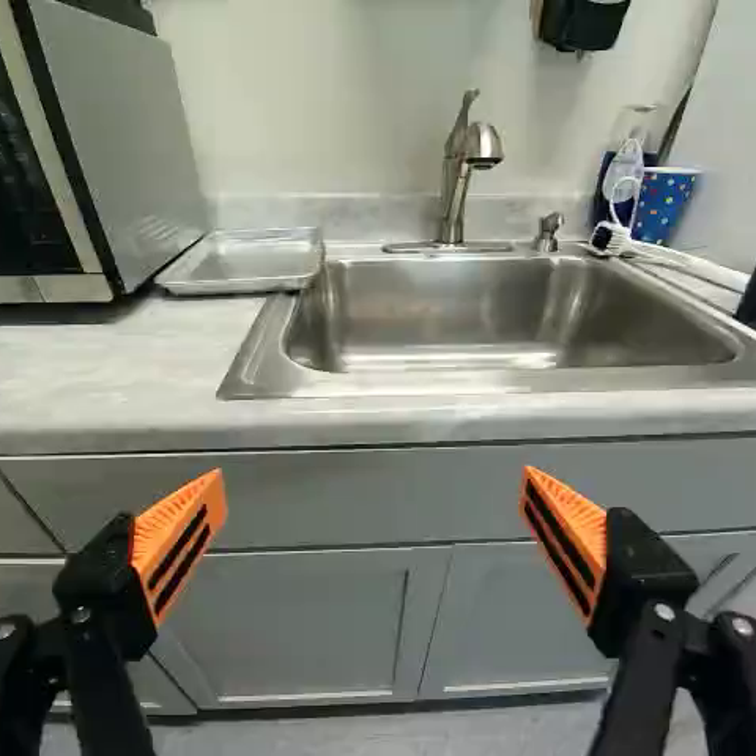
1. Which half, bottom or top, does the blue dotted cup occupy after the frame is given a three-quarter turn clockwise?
Top
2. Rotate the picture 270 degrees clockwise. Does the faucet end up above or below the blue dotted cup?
Below
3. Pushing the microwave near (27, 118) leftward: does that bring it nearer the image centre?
No
